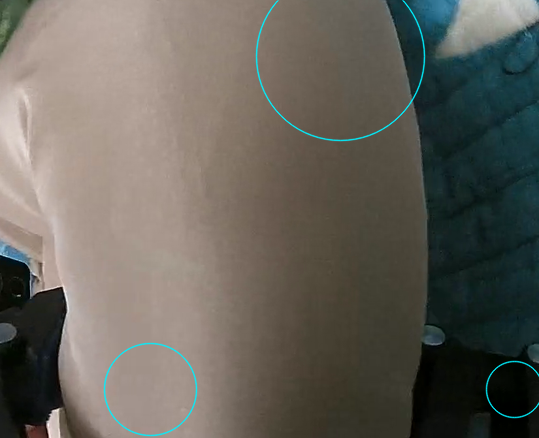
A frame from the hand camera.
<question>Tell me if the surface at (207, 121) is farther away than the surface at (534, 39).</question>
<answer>no</answer>
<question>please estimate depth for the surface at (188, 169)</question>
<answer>It's about 6.7 centimeters away.</answer>
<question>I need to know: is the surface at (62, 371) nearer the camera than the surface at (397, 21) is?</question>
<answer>yes</answer>
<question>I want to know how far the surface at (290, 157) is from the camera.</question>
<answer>It's 6.9 centimeters away.</answer>
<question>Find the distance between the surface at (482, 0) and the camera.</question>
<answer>Somewhere near 10.6 centimeters.</answer>
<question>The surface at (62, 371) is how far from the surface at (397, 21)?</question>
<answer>About 15.2 centimeters, straight-line.</answer>
